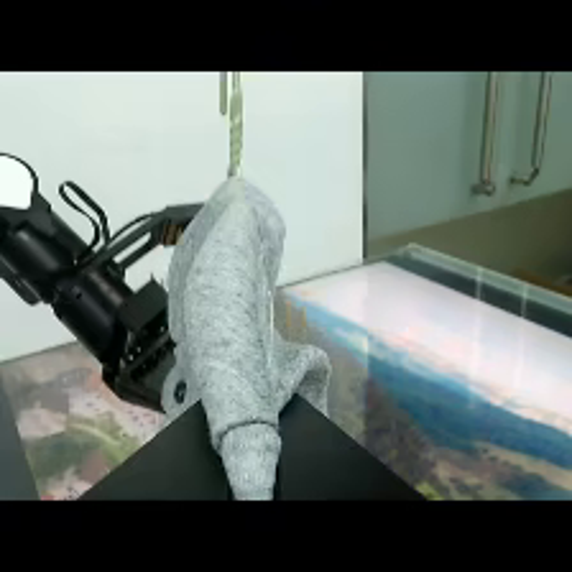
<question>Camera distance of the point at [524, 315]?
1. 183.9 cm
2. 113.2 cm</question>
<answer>2</answer>
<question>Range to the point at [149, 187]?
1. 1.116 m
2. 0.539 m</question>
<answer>1</answer>
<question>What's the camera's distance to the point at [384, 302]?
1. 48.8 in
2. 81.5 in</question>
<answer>1</answer>
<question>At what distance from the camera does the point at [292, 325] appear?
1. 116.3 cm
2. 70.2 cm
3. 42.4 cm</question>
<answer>1</answer>
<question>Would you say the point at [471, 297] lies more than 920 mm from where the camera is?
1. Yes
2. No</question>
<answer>1</answer>
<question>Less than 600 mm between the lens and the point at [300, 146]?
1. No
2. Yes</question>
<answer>1</answer>
